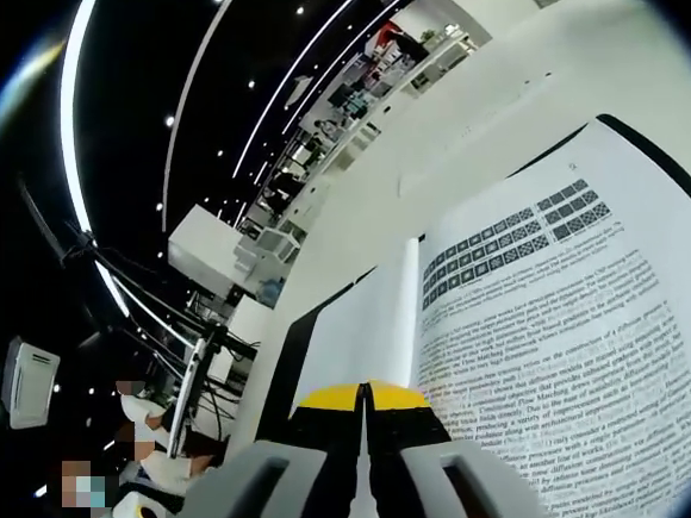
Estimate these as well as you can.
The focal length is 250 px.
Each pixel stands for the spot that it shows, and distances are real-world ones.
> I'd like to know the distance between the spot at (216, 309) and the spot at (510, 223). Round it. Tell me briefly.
About 558 cm, straight-line.
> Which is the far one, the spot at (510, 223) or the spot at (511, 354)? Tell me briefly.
That would be the spot at (510, 223).
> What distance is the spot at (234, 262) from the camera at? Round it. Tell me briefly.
The depth is 408 cm.
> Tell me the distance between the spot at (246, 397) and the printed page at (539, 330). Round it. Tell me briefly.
approx 52 cm
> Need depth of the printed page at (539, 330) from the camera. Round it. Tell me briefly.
Depth: 8 cm.
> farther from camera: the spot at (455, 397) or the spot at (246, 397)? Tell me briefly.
Probably the spot at (246, 397).
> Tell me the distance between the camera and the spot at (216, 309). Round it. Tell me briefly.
Approximately 479 cm.
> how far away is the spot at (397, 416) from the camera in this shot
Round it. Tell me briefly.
Somewhere near 7 cm.
